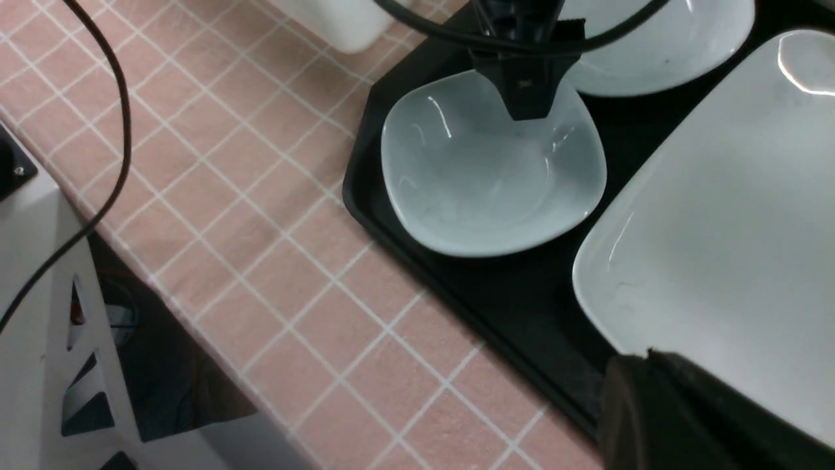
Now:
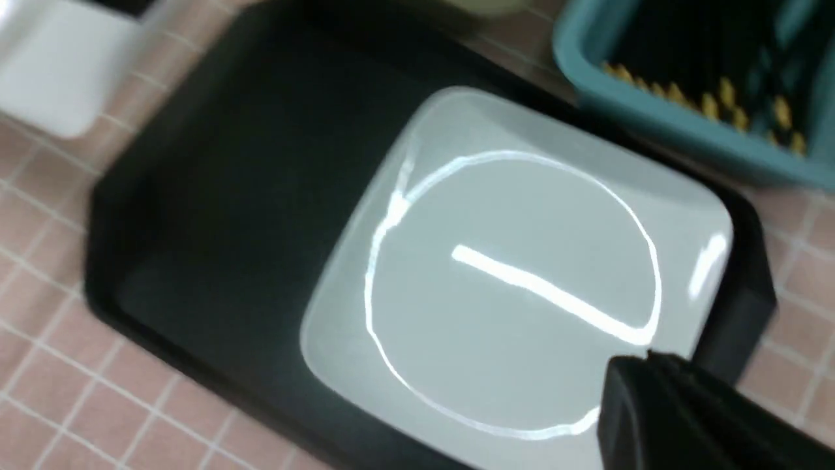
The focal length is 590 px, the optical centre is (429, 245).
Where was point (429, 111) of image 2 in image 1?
[759, 50]
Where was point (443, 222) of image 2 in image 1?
[760, 177]
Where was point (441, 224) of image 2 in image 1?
[758, 180]
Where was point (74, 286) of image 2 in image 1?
[332, 185]
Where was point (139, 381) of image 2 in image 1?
[377, 293]
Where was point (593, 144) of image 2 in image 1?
out of view
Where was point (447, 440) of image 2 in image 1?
hidden
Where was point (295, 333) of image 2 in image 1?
[559, 273]
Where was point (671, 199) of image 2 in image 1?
out of view
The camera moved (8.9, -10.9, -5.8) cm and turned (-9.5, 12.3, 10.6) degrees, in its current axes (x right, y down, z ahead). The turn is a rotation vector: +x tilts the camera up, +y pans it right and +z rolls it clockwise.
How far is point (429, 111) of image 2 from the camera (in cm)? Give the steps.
In image 1: (759, 50)
Lens distortion: small
With the camera's turn undone = (759, 50) rotated by (9.5, -12.3, -10.6) degrees = (579, -90)
Disparity in y = -90 - 111 = -201 px
Pixels from centre = -90 - 245 = -335 px
Depth = (focal length * move down - pixels from centre * move ahead) / disparity = (590 * (-10.9) - (-335) * (-5.8)) / (-201) = (-6431 - 1943) / (-201) = -8374 / (-201) = 41.7 cm
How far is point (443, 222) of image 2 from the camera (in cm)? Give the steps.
In image 1: (760, 177)
Lens distortion: small
With the camera's turn undone = (760, 177) rotated by (9.5, -12.3, -10.6) degrees = (594, 39)
Disparity in y = 39 - 222 = -183 px
Pixels from centre = 39 - 245 = -206 px
Depth = (focal length * move down - pixels from centre * move ahead) / disparity = (590 * (-10.9) - (-206) * (-5.8)) / (-183) = (-6431 - 1194.8) / (-183) = -7625.8 / (-183) = 41.7 cm
